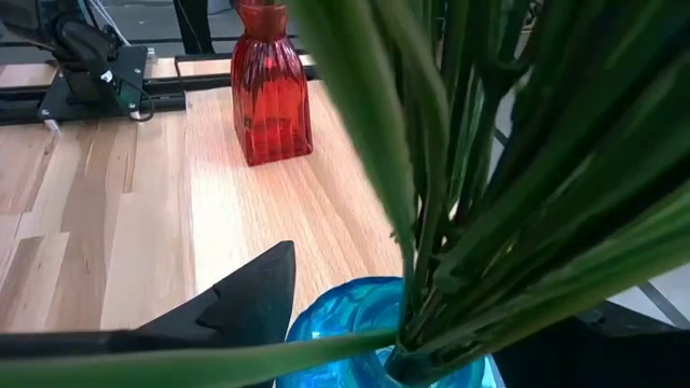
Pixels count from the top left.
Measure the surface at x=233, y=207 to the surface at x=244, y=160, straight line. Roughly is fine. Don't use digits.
Five centimetres
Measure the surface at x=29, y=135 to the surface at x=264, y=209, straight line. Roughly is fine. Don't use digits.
Forty-seven centimetres
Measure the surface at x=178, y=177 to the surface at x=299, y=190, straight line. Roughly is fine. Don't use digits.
Twenty-eight centimetres
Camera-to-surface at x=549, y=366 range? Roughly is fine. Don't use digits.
Seven centimetres
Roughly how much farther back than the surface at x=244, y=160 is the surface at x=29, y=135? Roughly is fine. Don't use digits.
Twenty-one centimetres
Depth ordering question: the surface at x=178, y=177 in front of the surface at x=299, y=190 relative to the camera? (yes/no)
No
